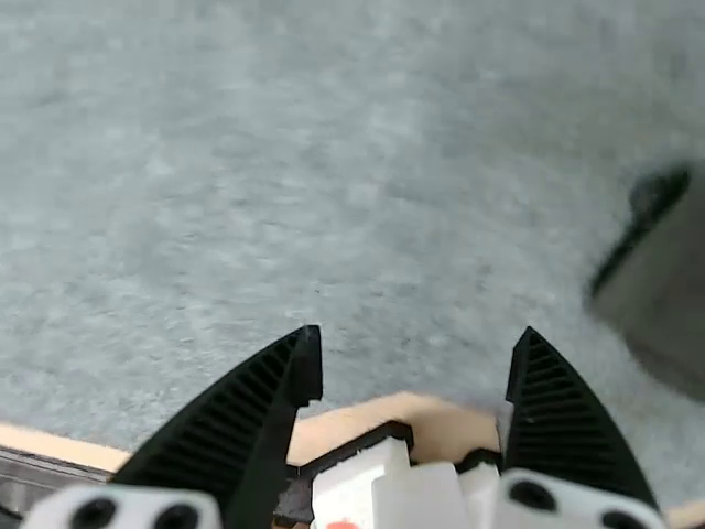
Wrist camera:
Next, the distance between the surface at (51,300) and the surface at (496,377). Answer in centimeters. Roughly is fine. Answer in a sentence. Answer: The vector from the surface at (51,300) to the surface at (496,377) has a length of 20 cm.
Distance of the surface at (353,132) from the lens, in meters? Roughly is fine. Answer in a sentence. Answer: The surface at (353,132) appears at a camera distance of 0.18 m.
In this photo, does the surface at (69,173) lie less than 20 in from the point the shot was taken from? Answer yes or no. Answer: Yes
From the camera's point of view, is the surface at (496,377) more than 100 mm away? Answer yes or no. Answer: Yes
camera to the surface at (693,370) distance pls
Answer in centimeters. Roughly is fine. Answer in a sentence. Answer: The range from the camera to the surface at (693,370) is 24 cm.
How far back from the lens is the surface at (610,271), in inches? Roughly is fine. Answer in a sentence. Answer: The distance between the lens and the surface at (610,271) is 8 in.
